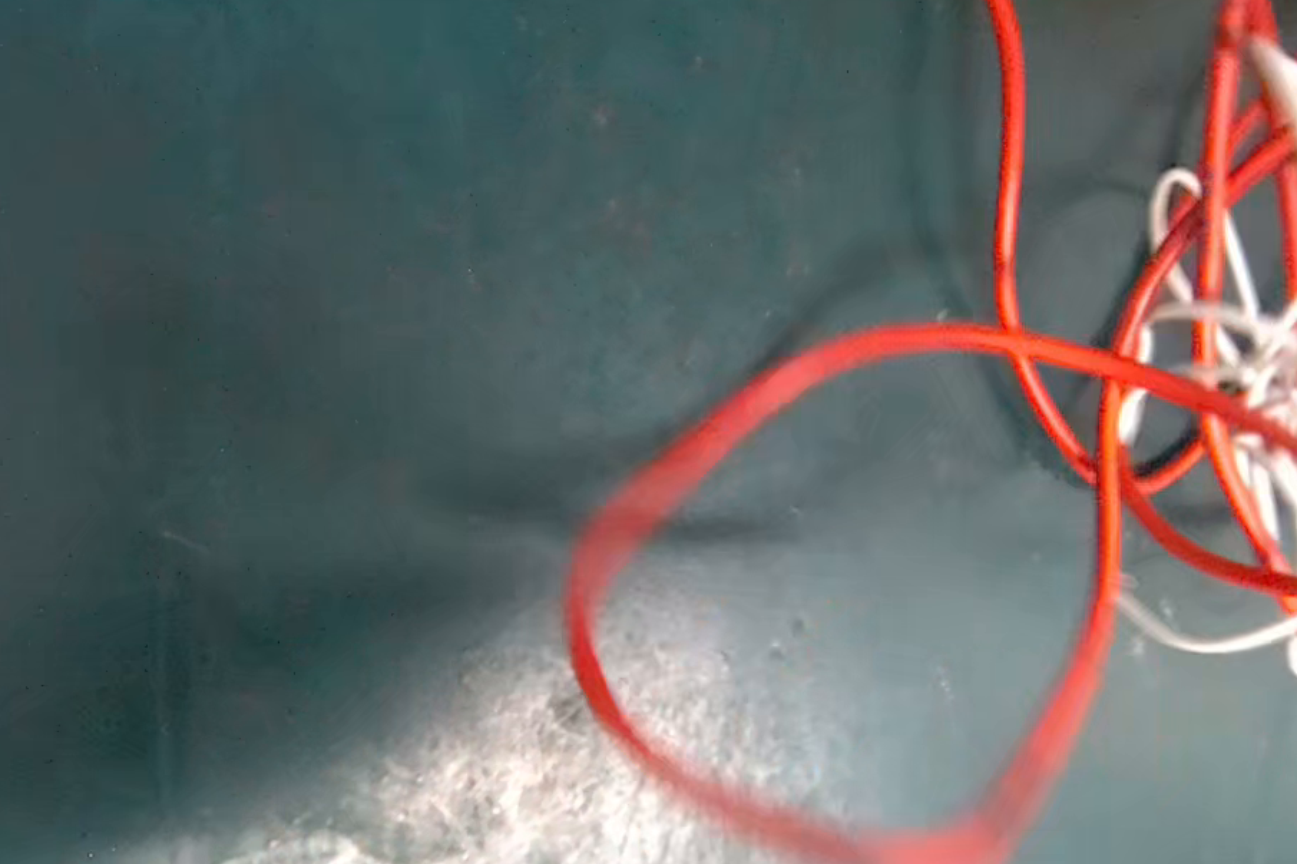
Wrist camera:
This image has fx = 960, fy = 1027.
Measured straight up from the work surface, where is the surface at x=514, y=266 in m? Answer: 0.000
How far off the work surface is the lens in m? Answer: 0.134
